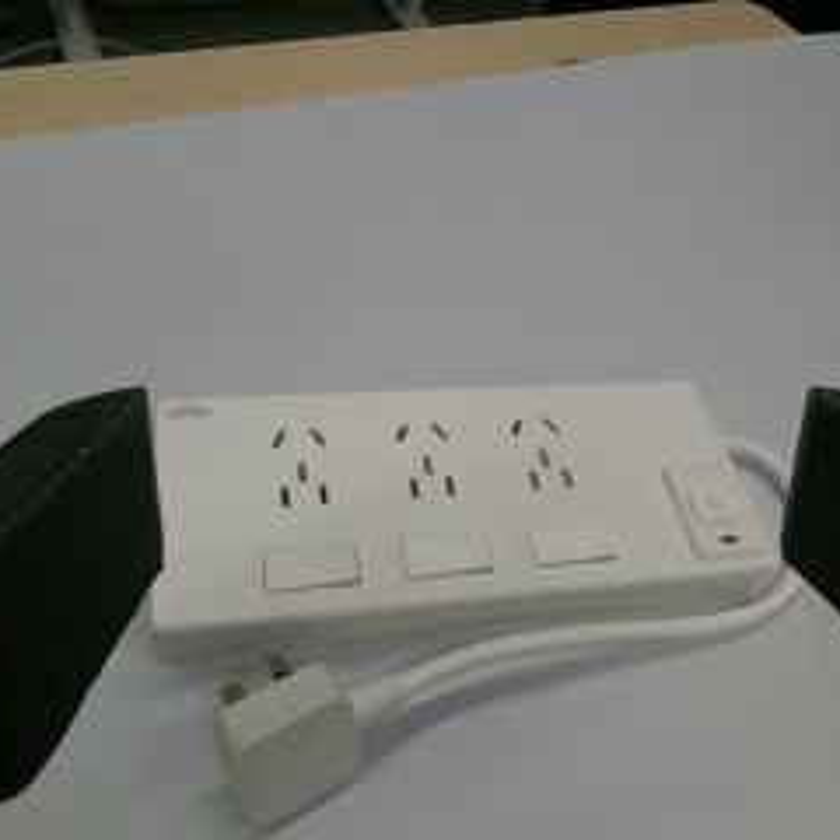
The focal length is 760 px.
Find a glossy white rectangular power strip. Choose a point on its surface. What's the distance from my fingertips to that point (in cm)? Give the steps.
Where the fingertips would meet: pixel (491, 433), depth: about 11.2 cm
Glossy white rectangular power strip: pixel (435, 509), depth: about 25.9 cm
Ahead = object depth - fingertip depth = 25.9 - 11.2 = 14.7 cm
Right of the fingertips: about -0.6 cm
Down from the fingertips: about 2.8 cm
Straight-line distance = sqrt(ahead^2 + right^2 + down^2) = sqrt(14.7^2 + (-0.6)^2 + 2.8^2) = 15.0 cm
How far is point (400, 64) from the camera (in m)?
0.504
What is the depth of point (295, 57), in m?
0.487
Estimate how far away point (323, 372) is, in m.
0.316
